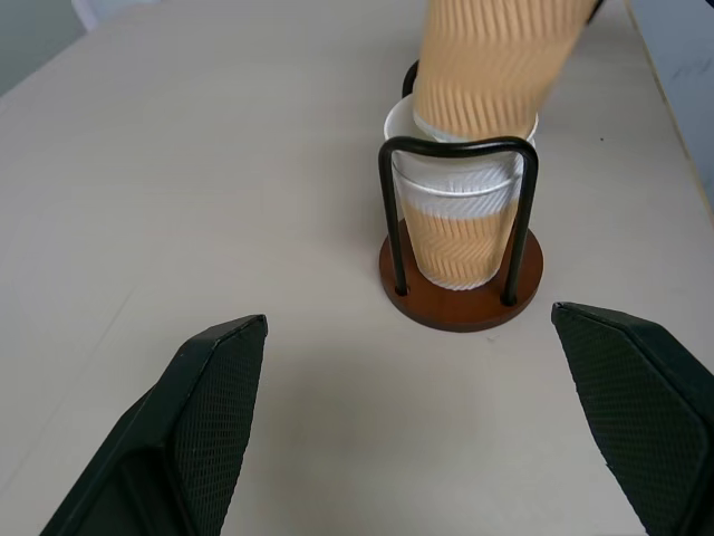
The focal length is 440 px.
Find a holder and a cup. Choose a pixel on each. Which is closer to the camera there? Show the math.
Holder: pixel (476, 309), depth ≈ 25.0 cm
Cup: pixel (494, 55), depth ≈ 15.2 cm
Compare the depths: 15.2 < 25.0
Closer to the camera: cup
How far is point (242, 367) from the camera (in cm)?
8.8
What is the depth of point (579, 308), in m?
0.094
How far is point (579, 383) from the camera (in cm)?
9.4
